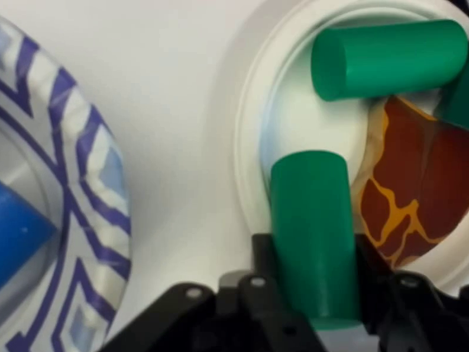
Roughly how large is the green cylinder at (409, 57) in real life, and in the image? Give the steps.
True size ≈ 6.6 cm
Edges: (311, 66), (467, 53)
Size in pixels = √((467 - 311)² + (66 - 53)²) = 157 px
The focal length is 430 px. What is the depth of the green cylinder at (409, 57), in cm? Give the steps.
Depth = focal length · true size / size in pixels = 430 · 6.6 / 157 = 18.1 cm
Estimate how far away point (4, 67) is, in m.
0.124
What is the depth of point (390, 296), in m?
0.123
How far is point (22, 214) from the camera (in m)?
0.133
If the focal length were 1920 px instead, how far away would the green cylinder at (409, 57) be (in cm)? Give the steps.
Depth = focal length · true size / size in pixels = 1920 · 6.6 / 157 = 80.7 cm
